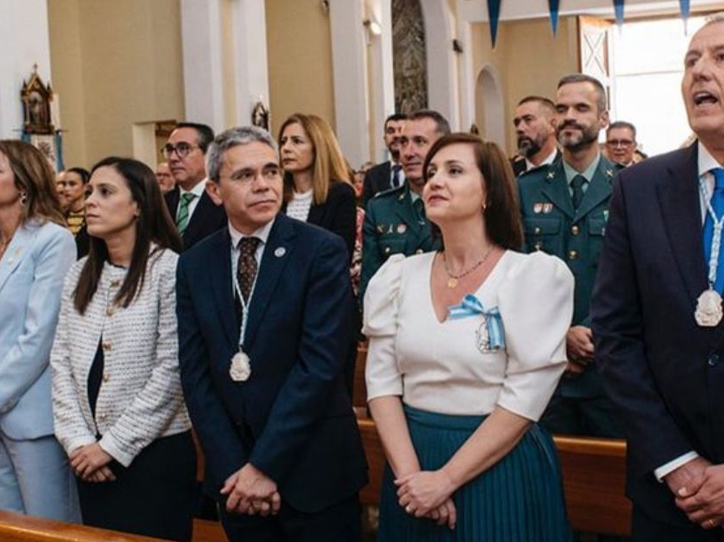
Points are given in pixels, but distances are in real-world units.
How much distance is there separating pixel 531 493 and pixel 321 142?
6.18 feet

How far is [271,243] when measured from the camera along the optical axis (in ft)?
7.96

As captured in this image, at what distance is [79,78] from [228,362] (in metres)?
9.47

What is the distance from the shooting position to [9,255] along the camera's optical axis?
9.56 ft

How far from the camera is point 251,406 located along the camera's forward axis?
2.35 m

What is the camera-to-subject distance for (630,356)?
1.98m

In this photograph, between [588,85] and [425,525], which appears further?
[588,85]

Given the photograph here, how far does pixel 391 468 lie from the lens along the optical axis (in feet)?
7.31

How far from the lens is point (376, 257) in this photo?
11.2 feet

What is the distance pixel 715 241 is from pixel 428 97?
47.0 feet

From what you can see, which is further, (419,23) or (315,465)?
(419,23)

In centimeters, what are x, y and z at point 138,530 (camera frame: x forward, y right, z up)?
(254, -58, -67)

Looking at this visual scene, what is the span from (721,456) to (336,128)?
11.4m

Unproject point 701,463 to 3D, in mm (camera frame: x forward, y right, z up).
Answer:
(1879, 642, -364)

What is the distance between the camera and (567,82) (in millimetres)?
3208

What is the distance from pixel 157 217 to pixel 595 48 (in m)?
17.4

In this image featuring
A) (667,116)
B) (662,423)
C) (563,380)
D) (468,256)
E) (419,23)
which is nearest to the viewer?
(662,423)

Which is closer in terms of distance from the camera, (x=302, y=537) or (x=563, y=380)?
(x=302, y=537)

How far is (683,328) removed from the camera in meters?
1.90

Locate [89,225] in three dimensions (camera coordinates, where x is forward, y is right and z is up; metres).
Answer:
(2.62, -0.74, 0.12)

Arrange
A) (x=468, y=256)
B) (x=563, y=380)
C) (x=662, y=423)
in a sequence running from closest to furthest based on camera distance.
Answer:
(x=662, y=423)
(x=468, y=256)
(x=563, y=380)

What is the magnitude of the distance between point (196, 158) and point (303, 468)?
85.7 inches

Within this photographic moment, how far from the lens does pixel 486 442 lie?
207 cm
